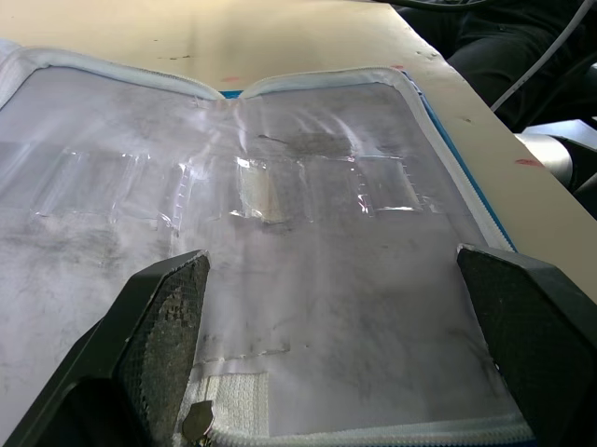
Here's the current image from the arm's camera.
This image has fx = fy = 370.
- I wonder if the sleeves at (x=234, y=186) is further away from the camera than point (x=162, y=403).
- Yes.
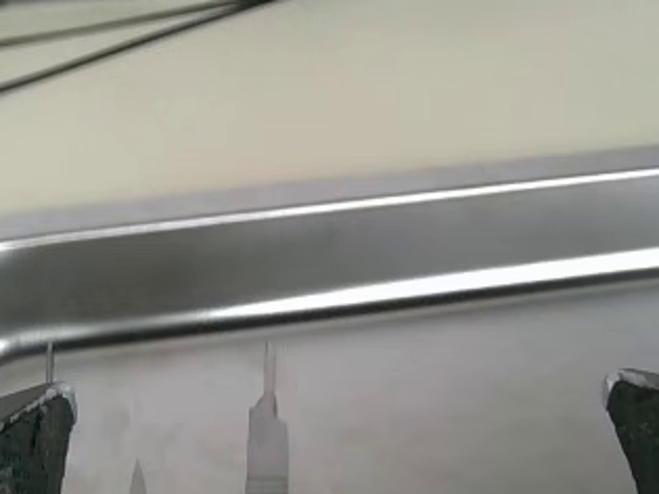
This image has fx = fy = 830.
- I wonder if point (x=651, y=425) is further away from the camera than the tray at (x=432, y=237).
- No.
